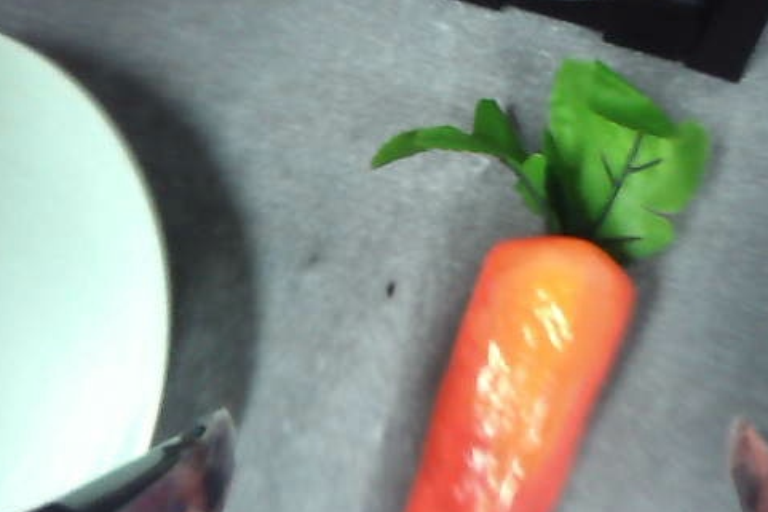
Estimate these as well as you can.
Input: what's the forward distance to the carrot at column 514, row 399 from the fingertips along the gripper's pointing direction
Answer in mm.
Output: I'd say 26 mm.
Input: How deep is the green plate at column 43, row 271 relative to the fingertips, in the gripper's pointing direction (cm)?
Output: 8.3 cm.
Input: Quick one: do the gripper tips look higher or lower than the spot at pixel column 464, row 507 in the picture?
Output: The gripper tips are higher in the picture.
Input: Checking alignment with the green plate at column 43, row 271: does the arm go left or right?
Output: It's left for the green plate at column 43, row 271.
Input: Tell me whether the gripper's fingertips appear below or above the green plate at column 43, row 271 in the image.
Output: The gripper's fingertips appear below the green plate at column 43, row 271 in the image.
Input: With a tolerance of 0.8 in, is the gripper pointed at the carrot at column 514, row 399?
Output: yes
